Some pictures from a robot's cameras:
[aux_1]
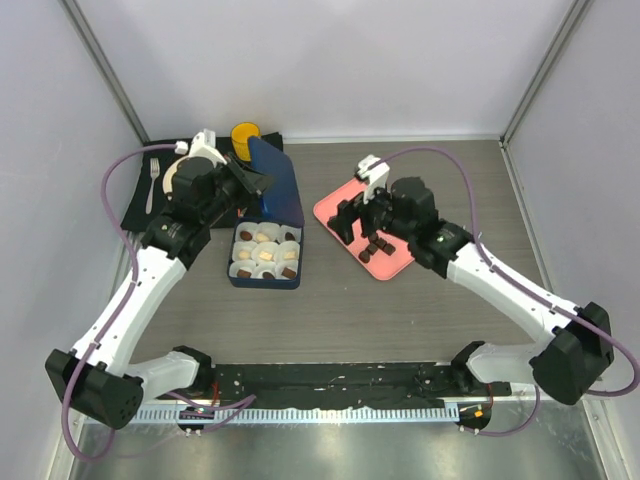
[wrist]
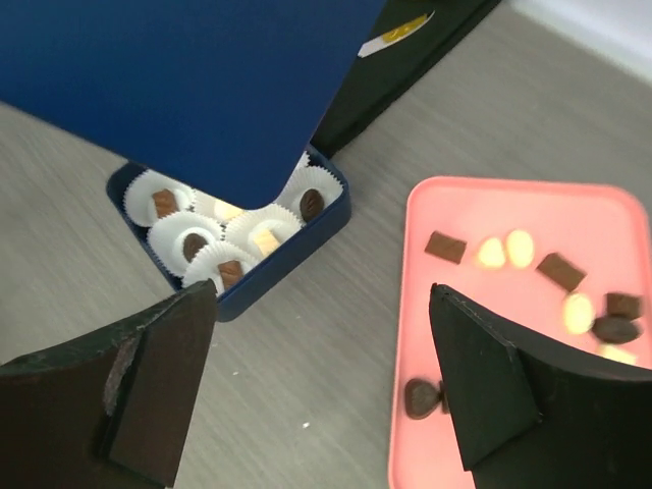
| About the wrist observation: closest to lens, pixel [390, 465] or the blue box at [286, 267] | pixel [390, 465] |
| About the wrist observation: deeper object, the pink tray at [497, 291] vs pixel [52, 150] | pixel [52, 150] |
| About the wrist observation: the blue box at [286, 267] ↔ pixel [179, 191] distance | 15 centimeters |
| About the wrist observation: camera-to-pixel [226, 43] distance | 18 centimeters |
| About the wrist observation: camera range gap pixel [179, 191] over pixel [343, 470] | 10 centimeters |
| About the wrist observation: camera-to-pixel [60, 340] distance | 40 centimeters |
